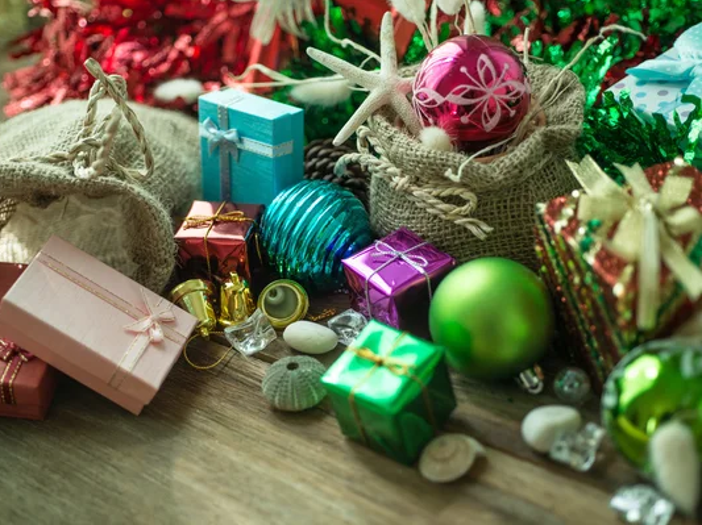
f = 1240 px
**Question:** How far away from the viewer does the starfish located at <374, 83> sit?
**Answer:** 572 millimeters

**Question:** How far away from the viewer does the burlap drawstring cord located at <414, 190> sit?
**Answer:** 548 millimeters

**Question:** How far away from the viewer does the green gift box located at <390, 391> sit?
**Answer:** 478 millimeters

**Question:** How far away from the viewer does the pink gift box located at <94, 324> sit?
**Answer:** 529 millimeters

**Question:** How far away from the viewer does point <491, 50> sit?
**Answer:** 547 millimeters

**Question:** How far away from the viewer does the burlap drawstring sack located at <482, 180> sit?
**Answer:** 531 millimeters

